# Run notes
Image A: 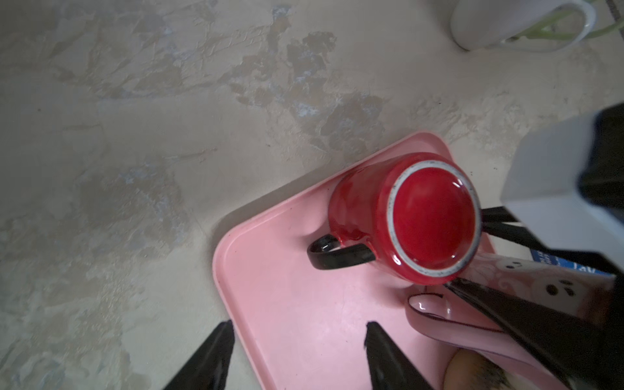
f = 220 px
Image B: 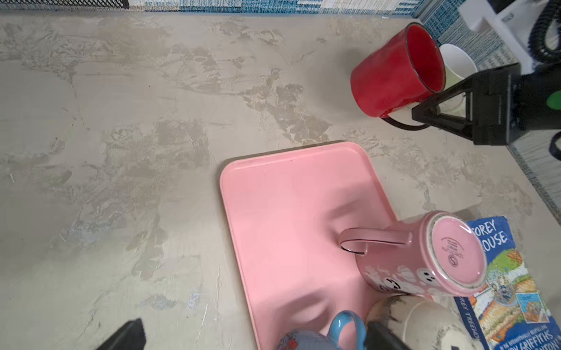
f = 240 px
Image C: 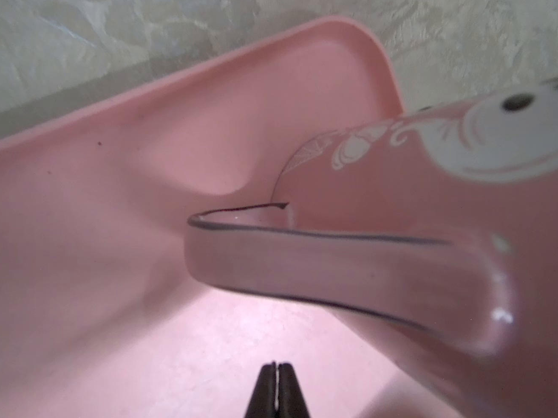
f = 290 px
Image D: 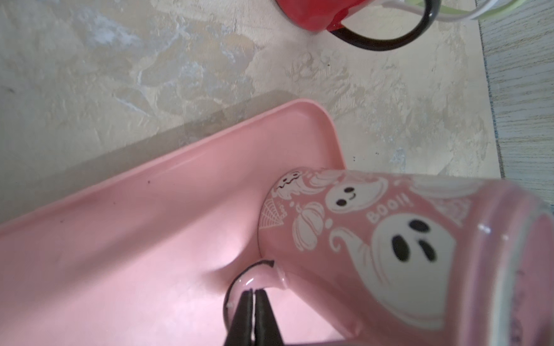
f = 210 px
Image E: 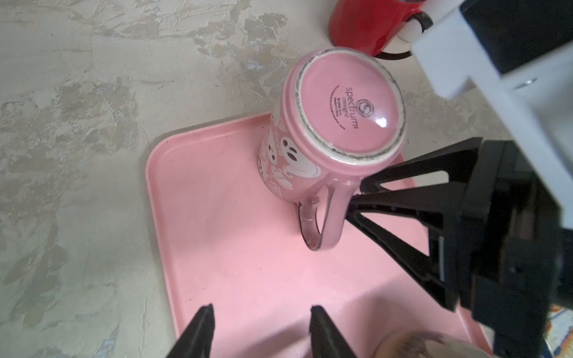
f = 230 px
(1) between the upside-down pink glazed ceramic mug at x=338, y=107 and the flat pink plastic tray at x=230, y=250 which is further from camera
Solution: My answer is the flat pink plastic tray.
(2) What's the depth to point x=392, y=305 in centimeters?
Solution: Around 25.0cm.
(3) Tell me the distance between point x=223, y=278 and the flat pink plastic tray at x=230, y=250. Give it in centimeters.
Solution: My estimate is 2.4cm.
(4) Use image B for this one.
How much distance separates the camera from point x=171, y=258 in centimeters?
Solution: Maybe 28.0cm.
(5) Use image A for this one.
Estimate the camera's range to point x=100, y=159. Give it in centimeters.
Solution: I'd say 18.5cm.
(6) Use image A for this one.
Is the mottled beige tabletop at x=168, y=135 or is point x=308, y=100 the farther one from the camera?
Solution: That would be point x=308, y=100.
